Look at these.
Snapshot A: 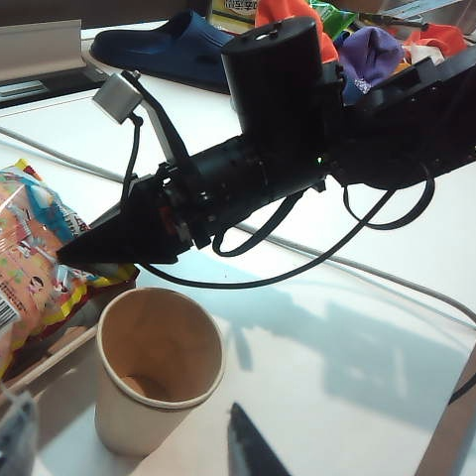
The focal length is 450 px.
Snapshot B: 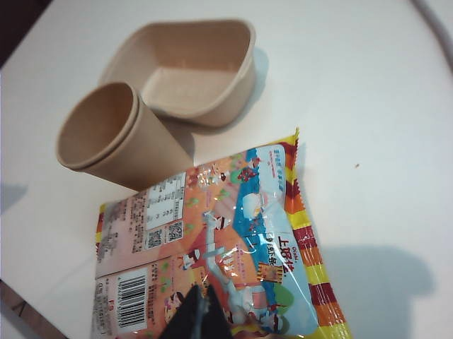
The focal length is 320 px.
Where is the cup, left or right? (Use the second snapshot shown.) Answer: left
